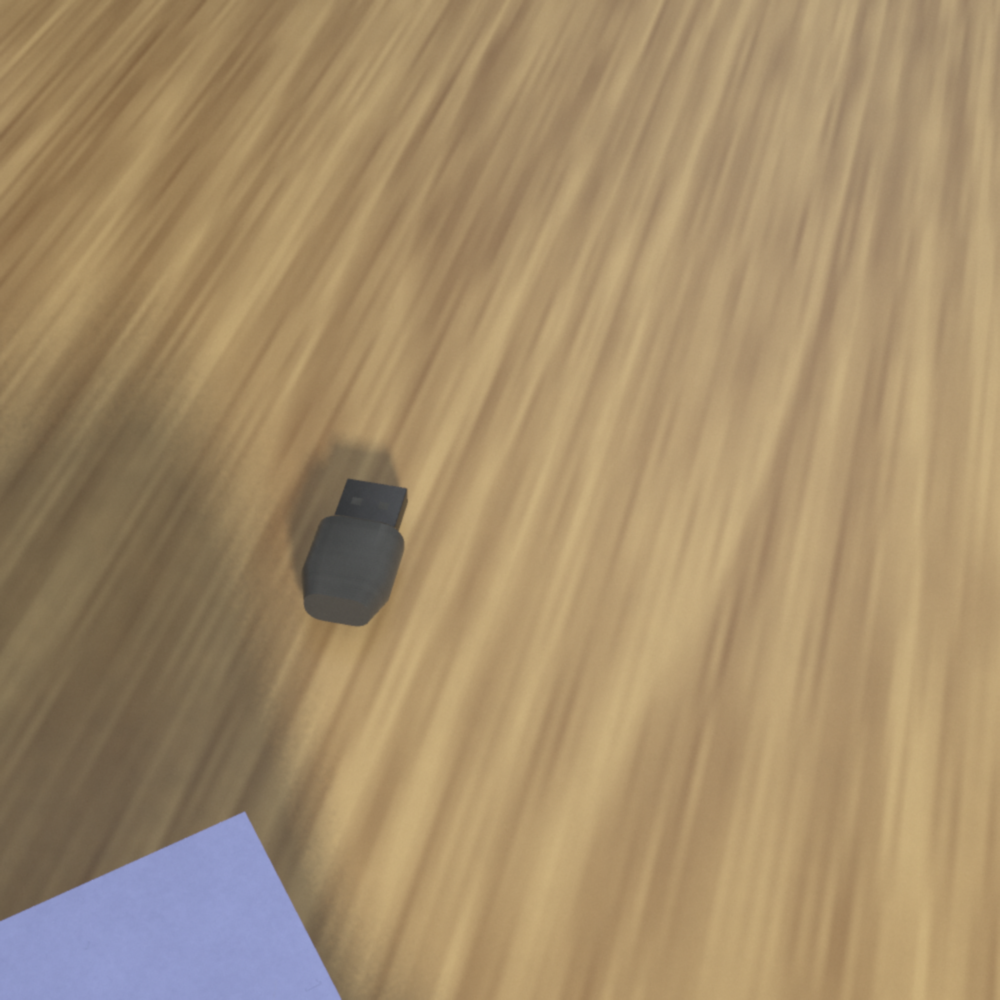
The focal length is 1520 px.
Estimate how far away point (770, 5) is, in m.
0.43
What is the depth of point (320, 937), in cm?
23.6
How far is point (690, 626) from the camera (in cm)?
28.0
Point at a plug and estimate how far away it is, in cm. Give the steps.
Location: (355, 554)
Edges: (313, 538), (399, 565)
Size in pixels = √((399 - 313)² + (565 - 538)²) = 90 px
Actual size ≈ 1.7 cm
Distance from the camera = focal length · actual size / size in pixels = 1520 · 1.7 / 90 = 28.7 cm
